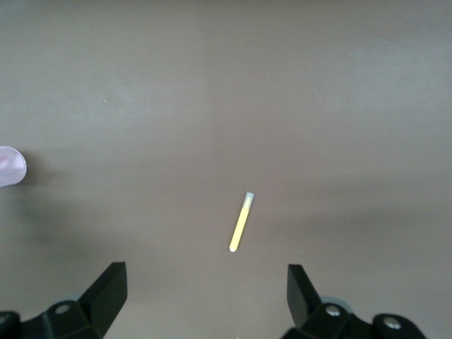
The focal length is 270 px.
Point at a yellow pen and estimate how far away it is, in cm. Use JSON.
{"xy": [240, 226], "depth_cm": 58.1}
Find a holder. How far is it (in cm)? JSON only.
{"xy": [10, 166], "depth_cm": 53.0}
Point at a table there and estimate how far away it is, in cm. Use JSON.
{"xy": [206, 271], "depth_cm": 59.6}
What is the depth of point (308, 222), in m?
0.577
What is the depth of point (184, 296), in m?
0.605
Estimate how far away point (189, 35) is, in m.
0.536
